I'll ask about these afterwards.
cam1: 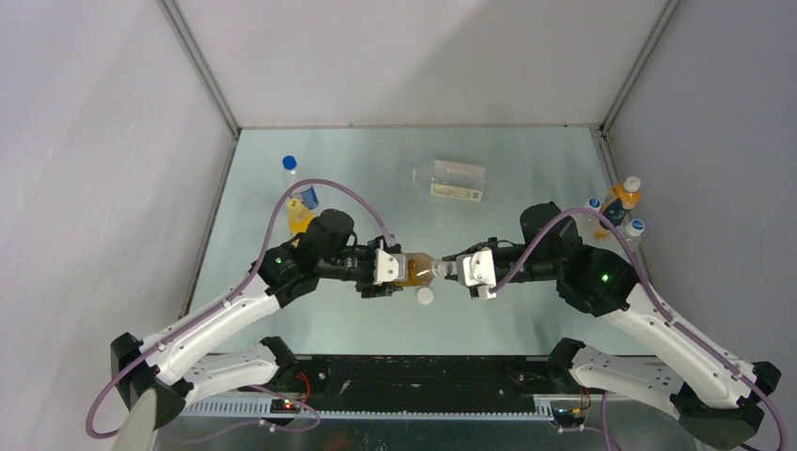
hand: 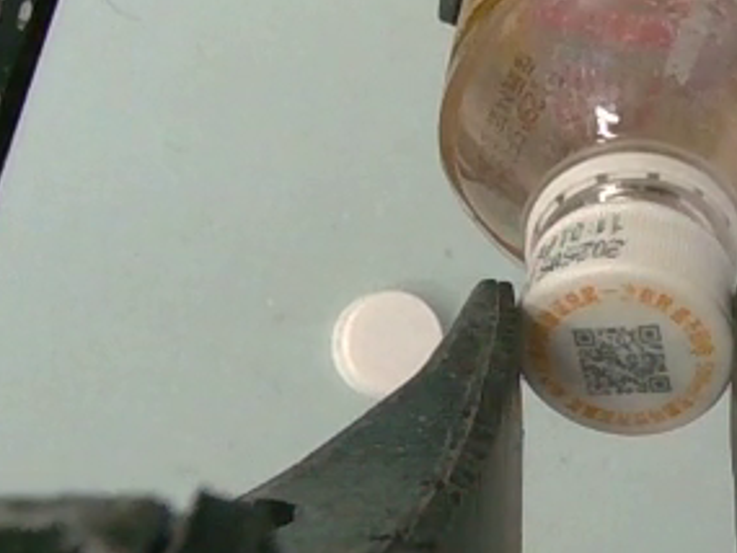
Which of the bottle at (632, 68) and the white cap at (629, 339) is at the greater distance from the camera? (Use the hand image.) the bottle
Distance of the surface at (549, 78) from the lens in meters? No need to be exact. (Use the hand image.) 0.16 meters
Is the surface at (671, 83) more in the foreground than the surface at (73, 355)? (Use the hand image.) yep
